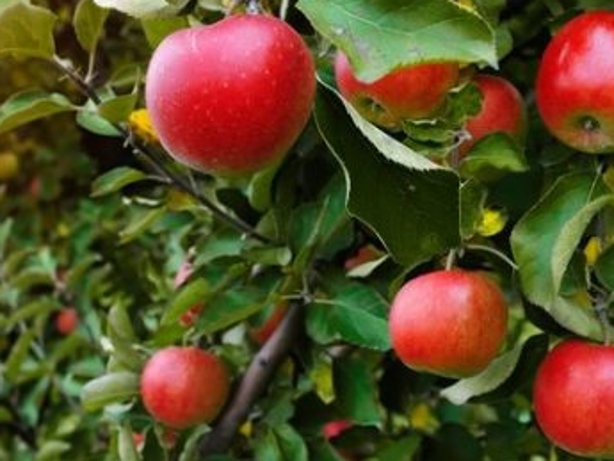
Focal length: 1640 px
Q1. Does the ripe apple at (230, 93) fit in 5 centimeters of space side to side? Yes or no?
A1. No

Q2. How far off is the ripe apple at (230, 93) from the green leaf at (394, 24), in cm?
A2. 8.6 centimeters

